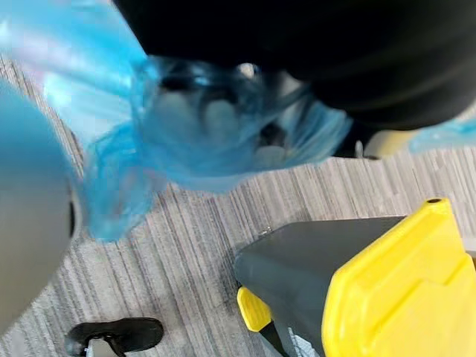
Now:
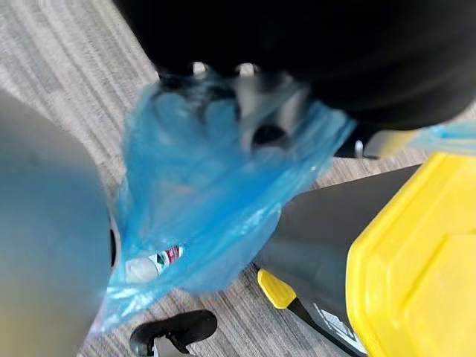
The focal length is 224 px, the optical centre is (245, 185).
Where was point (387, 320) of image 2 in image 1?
[357, 346]
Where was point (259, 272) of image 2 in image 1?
[240, 290]
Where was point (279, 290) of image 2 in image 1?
[256, 311]
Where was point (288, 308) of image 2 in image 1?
[261, 332]
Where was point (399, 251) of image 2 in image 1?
[377, 285]
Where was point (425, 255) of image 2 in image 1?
[399, 295]
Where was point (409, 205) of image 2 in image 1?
[392, 248]
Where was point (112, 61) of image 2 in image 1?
hidden
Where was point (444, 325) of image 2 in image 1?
out of view
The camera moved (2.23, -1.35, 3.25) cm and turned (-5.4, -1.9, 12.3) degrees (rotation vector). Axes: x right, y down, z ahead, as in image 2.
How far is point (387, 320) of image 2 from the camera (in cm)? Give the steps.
Match in image 1: (357, 346)
Lens distortion: small
Corrected for the turn = (357, 346) rotated by (5.4, 1.9, -12.3) degrees = (388, 292)
Shift in y = 292 - 320 = -28 px
Pixels from centre = 292 - 185 = 107 px
Depth = (focal length * move down - pixels from centre * move ahead) / shift = (224 * (-1.35) - 107 * 3.25) / (-28) = (-302.4 - 347.75) / (-28) = -650.15 / (-28) = 23.2 cm
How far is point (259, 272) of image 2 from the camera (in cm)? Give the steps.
Match in image 1: (240, 290)
Lens distortion: small
Corrected for the turn = (240, 290) rotated by (5.4, 1.9, -12.3) degrees = (267, 263)
Shift in y = 263 - 272 = -9 px, too small to triangulate
Depth by eye: about 59.3 cm
